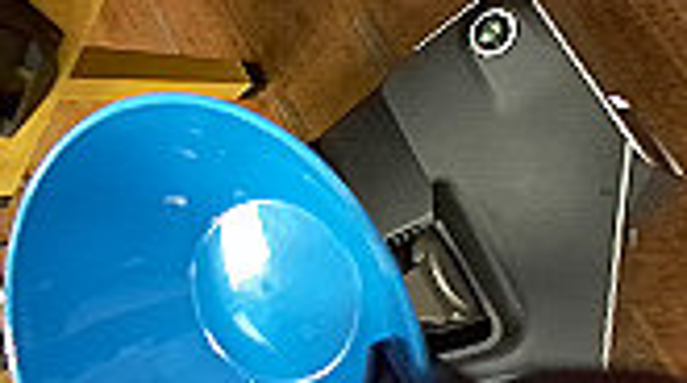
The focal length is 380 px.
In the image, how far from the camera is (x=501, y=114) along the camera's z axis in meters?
0.48

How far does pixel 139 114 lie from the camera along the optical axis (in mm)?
114

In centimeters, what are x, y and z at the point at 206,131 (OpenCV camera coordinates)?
(-4.4, -1.9, 12.0)

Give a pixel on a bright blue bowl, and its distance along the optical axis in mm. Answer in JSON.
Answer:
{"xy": [189, 256], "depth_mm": 182}

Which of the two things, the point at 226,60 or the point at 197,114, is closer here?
the point at 197,114

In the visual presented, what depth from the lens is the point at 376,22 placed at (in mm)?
858

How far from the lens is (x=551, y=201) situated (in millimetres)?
451

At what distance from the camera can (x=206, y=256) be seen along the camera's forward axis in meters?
0.18

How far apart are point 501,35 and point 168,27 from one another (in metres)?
1.18

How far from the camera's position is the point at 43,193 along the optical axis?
0.14 metres

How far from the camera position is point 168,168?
0.479ft

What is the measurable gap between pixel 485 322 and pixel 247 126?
19.78 inches

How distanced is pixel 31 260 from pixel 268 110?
0.98m

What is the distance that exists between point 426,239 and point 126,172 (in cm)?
40.1

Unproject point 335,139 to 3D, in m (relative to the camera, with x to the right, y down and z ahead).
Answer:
(-0.016, -0.098, 0.706)

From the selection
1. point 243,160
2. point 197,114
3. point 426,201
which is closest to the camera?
point 197,114

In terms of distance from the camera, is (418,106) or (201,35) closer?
(418,106)

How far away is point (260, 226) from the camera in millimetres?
167
